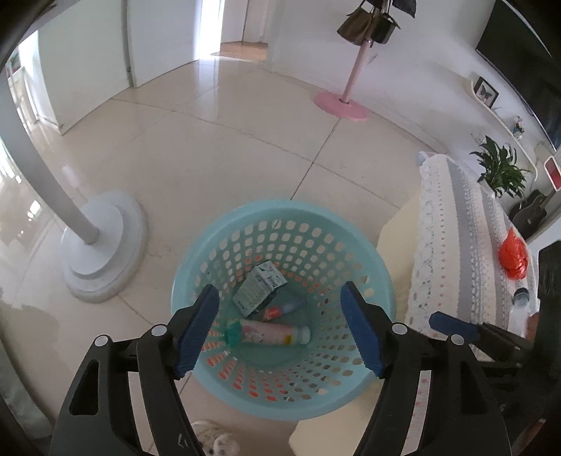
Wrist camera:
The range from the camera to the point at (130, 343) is 0.065 m.
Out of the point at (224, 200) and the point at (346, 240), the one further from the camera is the point at (224, 200).
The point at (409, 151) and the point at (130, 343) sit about 1.480 m from each other.
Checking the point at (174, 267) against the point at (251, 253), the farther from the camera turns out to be the point at (174, 267).
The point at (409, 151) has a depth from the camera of 1.122 m.
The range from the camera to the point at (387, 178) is 0.905 m.
